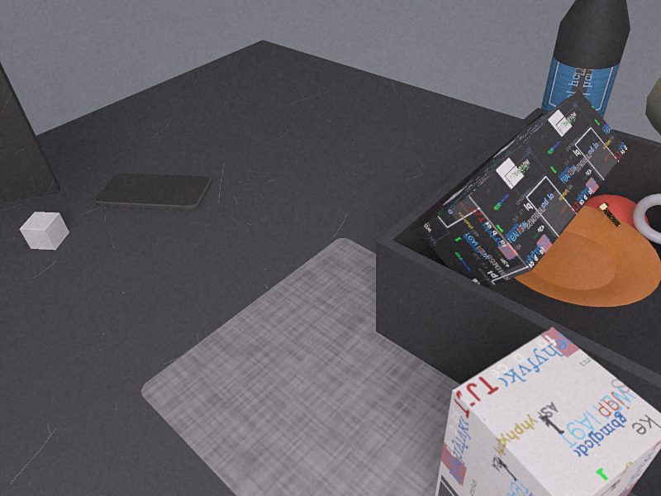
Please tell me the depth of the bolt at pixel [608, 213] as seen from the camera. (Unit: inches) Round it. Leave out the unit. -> 20
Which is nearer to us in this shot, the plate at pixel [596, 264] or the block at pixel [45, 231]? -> plate
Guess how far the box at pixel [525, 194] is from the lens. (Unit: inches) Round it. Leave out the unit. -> 16
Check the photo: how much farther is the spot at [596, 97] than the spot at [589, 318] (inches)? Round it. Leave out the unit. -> 4
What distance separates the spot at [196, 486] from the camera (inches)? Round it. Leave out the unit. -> 17
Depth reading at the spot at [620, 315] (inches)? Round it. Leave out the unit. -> 21
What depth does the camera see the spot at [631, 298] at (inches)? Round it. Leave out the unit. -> 17
